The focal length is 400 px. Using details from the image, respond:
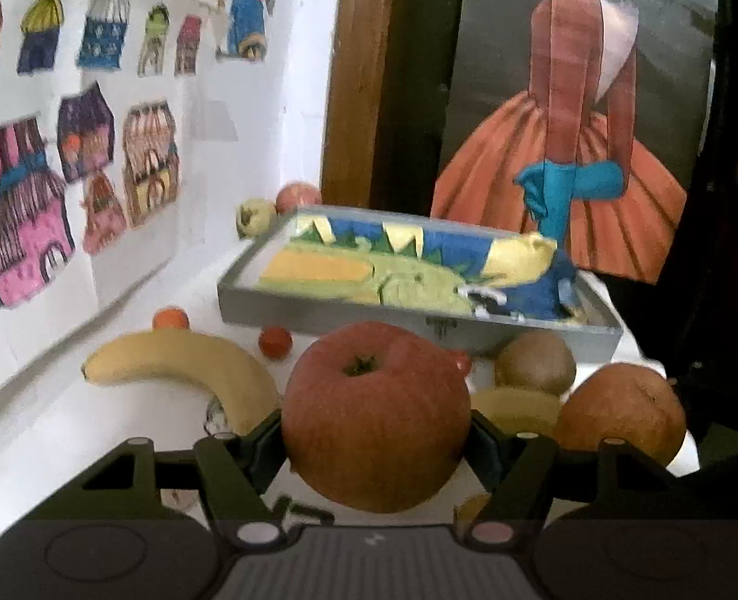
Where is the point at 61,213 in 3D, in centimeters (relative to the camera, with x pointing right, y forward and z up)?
(-20.8, 20.6, 6.2)

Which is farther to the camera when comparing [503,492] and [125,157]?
[125,157]

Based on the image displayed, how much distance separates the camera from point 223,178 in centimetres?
44.2

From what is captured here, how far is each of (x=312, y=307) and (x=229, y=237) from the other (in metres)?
0.233

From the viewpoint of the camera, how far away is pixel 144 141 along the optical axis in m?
0.280

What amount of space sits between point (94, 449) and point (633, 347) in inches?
19.36

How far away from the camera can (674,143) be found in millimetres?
652

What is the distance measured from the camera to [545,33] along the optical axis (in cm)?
61.0

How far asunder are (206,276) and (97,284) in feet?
0.518

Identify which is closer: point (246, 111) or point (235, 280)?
point (235, 280)

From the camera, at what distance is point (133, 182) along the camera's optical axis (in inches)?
10.87

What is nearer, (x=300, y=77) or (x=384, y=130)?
(x=300, y=77)

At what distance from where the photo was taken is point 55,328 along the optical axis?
0.212m

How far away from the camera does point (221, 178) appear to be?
435 millimetres

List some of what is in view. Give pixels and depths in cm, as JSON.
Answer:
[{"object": "red apple", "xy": [376, 415], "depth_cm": 10.7}]

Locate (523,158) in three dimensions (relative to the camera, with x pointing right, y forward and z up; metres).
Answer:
(0.316, 0.743, 0.295)

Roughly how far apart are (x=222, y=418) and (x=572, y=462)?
0.212 m

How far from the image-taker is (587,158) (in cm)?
71.5
